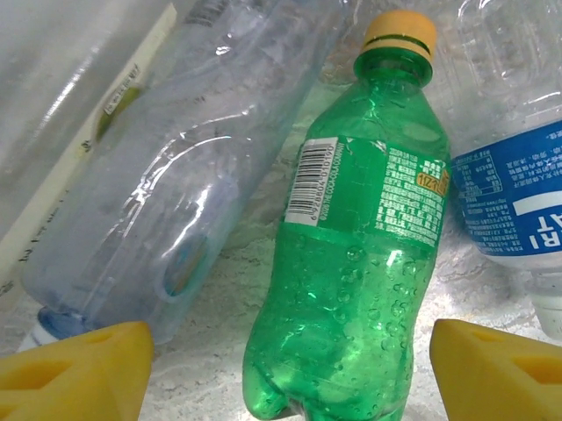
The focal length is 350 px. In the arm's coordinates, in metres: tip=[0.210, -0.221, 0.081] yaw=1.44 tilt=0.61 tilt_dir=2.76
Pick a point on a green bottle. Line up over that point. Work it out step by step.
Green bottle: at (351, 263)
Where the gripper would land: (280, 327)
Offset right in the image ~ 0.021 m
Offset up in the image ~ 0.021 m
Image right, in the arm's axes = (cos(yaw), sin(yaw)) = (cos(1.44), sin(1.44)) = (0.130, 0.991)
Image up, in the arm's axes = (-sin(yaw), cos(yaw)) = (-0.991, 0.130)
Move = offset right * image right + offset up * image up = 0.021 * (0.130, 0.991) + 0.021 * (-0.991, 0.130) = (-0.018, 0.024) m
New position = tip + move = (0.210, -0.221) + (-0.018, 0.024) = (0.192, -0.197) m
Distance to move = sqrt((-0.018)**2 + 0.024**2) = 0.030 m
Lined up before the move (within 0.02 m)? 0.030 >= 0.02, so no
